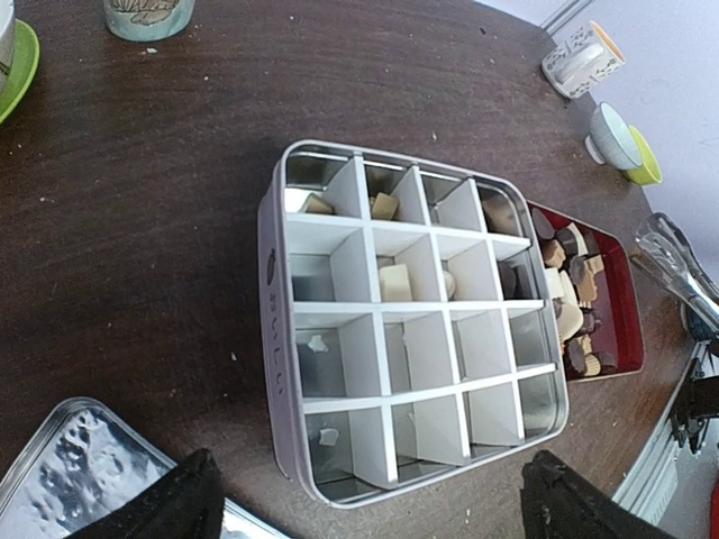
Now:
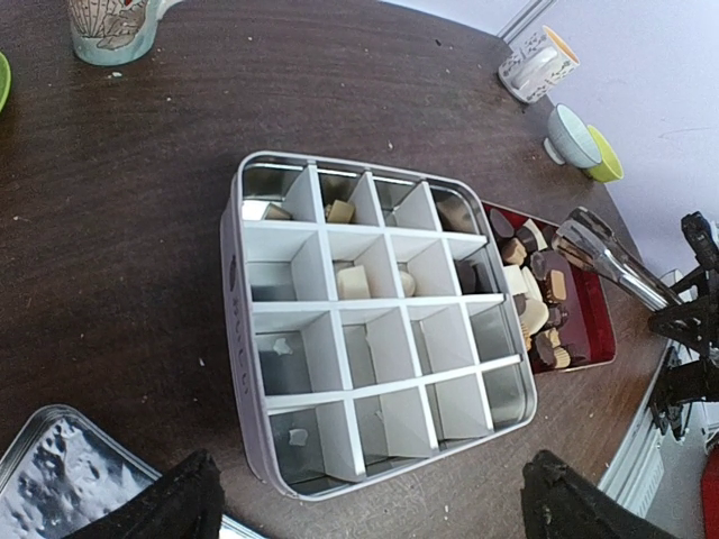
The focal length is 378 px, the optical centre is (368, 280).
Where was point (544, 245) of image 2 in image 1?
[584, 250]
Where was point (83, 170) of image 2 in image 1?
[114, 150]
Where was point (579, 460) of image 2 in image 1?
[598, 469]
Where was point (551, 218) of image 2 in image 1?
[589, 220]
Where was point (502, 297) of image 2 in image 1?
[542, 303]
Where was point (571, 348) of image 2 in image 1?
[602, 356]
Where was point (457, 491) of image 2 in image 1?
[480, 495]
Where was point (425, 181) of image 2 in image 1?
[471, 178]
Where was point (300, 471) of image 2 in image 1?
[328, 470]
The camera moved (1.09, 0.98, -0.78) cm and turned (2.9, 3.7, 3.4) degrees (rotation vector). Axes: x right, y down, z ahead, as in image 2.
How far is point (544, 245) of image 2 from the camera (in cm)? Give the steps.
In image 1: (584, 250)
Lens distortion: too large to triangulate
Depth ≈ 36.7 cm
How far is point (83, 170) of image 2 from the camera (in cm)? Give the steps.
In image 1: (114, 150)
Lens distortion: too large to triangulate
Depth ≈ 19.3 cm
